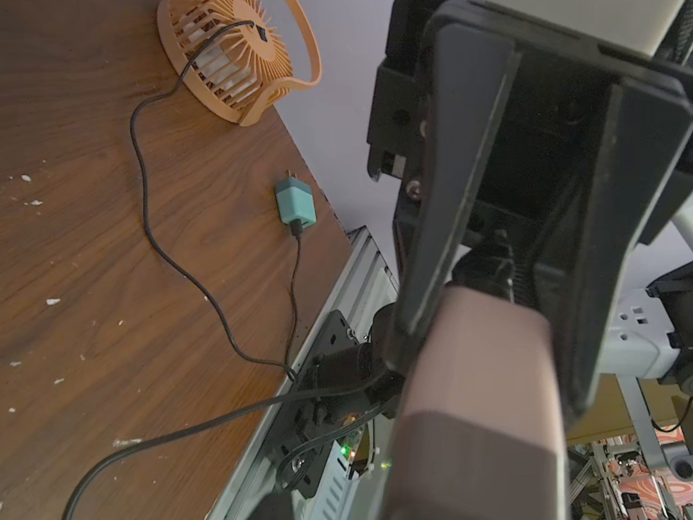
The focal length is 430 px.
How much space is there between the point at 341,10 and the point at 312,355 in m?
0.413

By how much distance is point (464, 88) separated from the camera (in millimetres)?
110

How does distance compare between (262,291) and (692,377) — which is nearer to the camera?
(692,377)

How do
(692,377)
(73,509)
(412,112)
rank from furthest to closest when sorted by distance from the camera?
1. (692,377)
2. (73,509)
3. (412,112)

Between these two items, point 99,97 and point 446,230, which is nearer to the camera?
point 446,230

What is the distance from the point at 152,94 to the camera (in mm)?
414

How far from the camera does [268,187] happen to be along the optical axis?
0.521 metres

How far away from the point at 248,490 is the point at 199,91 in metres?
0.349

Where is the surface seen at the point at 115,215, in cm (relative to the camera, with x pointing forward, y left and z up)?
(34.1, 16.8, 3.1)

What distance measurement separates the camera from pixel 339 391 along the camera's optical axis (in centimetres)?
39.7

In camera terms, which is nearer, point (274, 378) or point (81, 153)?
point (81, 153)

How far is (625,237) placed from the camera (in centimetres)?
9.0

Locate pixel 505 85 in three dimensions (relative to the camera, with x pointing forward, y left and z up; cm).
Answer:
(11.2, -4.3, 4.4)

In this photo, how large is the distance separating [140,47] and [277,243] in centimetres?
21.6

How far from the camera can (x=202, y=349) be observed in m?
0.364

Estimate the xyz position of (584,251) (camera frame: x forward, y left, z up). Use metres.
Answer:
(0.090, -0.053, 0.002)

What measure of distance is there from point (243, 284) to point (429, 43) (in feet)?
1.108

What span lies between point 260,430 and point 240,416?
0.022m

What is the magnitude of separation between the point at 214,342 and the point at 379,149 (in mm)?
280

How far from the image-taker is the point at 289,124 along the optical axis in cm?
64.1

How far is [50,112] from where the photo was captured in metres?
0.327

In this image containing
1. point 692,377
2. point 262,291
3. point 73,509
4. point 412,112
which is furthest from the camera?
point 262,291

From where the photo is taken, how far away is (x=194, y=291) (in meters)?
0.377
